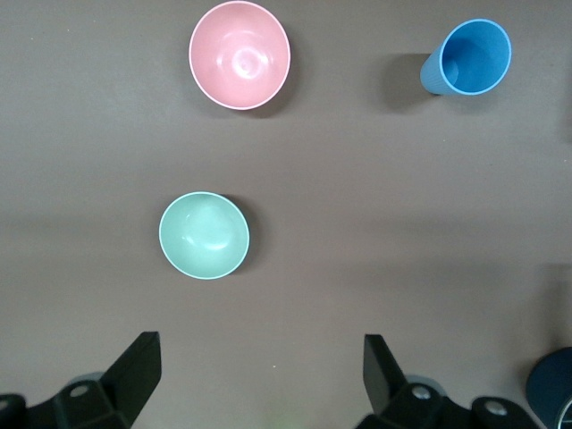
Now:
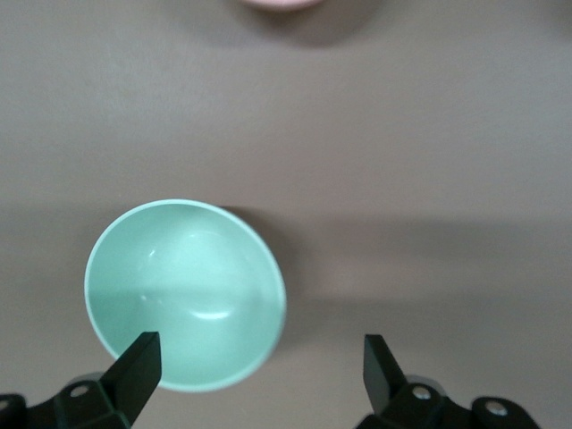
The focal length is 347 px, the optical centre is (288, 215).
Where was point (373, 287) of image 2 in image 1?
[294, 231]
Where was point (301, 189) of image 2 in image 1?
[257, 184]
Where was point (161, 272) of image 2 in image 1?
[191, 227]
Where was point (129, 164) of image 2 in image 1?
[173, 174]
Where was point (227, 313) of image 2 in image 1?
[223, 245]
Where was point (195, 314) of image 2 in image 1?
[208, 248]
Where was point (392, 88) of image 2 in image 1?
[297, 136]
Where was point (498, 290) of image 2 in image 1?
[354, 230]
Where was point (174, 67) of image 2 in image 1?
[195, 128]
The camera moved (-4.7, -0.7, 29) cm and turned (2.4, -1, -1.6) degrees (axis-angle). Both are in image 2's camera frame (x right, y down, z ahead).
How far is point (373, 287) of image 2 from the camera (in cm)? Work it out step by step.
Same point in image 1: (294, 231)
Lens distortion: small
With the camera's turn undone = (294, 231) rotated by (-2.4, 1, 1.6) degrees = (299, 246)
Shift in x = 299 - 373 = -74 px
Pixels from centre = 299 - 288 = 11 px
Depth = (focal length × move right - pixels from centre × move ahead) / shift = (347 × (-4.7) - 11 × 29) / (-74) = (-1630.9 - 319) / (-74) = -1949.9 / (-74) = 26.4 cm
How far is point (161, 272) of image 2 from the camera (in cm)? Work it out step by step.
Same point in image 1: (191, 227)
Lens distortion: small
With the camera's turn undone = (191, 227) rotated by (-2.4, 1, 1.6) degrees = (197, 239)
Shift in x = 197 - 161 = 36 px
Pixels from centre = 197 - 288 = -91 px
Depth = (focal length × move right - pixels from centre × move ahead) / shift = (347 × (-4.7) - (-91) × 29) / 36 = (-1630.9 - (-2639)) / 36 = 1008.1 / 36 = 28.0 cm
